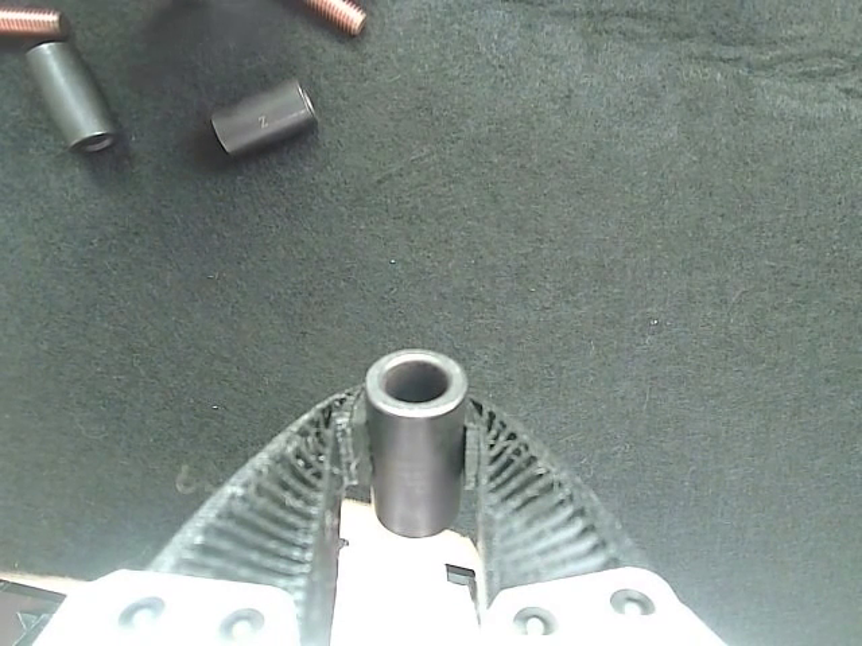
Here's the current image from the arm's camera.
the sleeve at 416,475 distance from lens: 12.0 centimeters
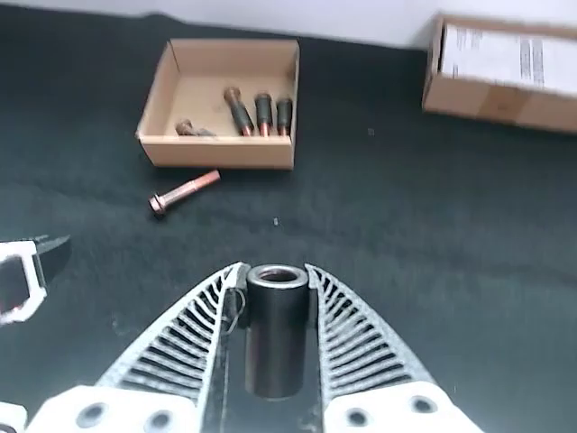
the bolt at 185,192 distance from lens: 42.1 centimeters
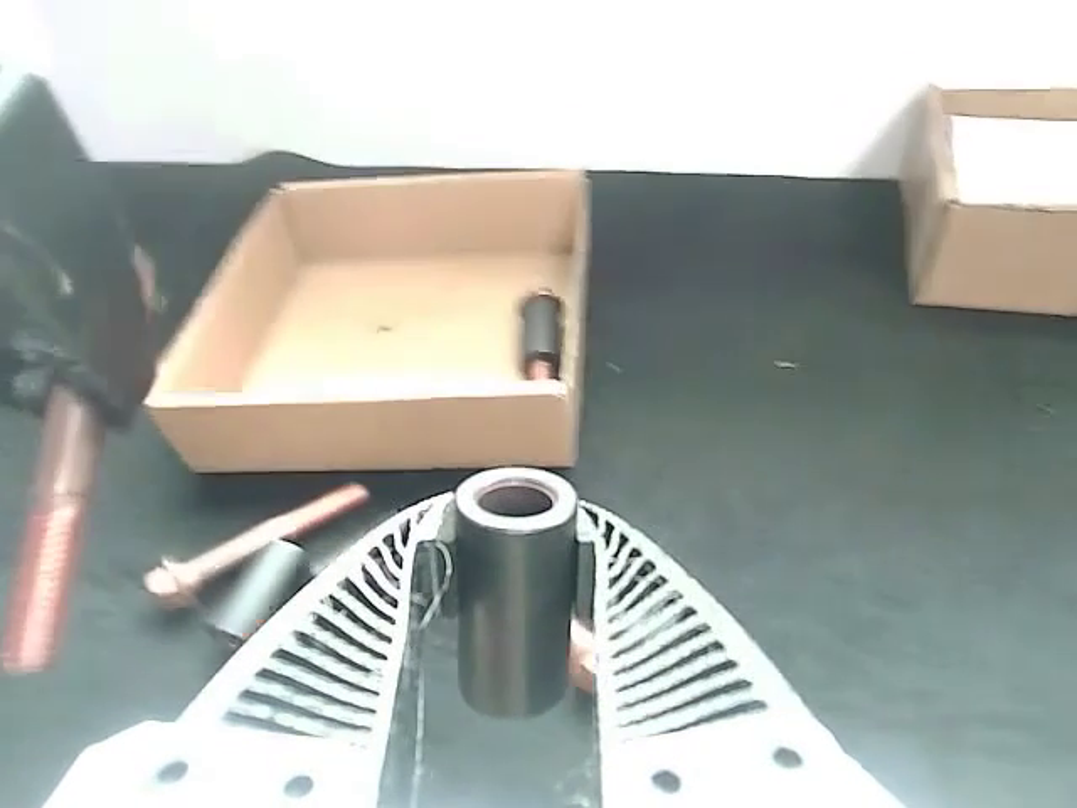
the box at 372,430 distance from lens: 28.0 centimeters
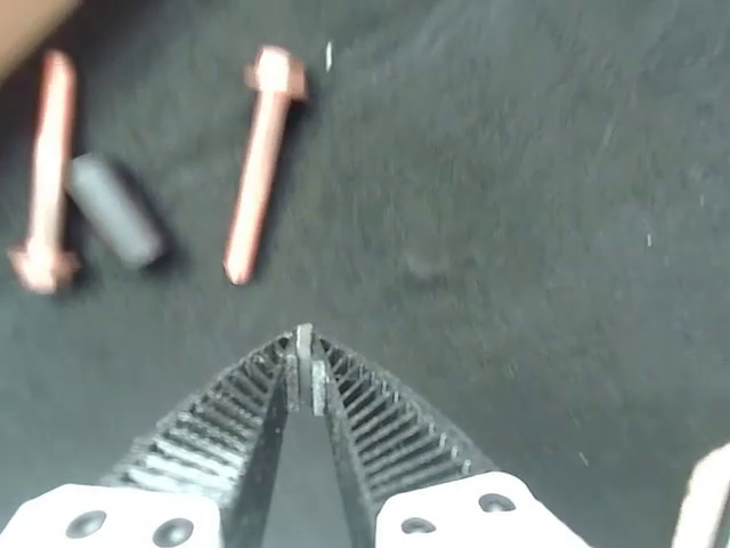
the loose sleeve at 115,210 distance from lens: 17.3 centimeters
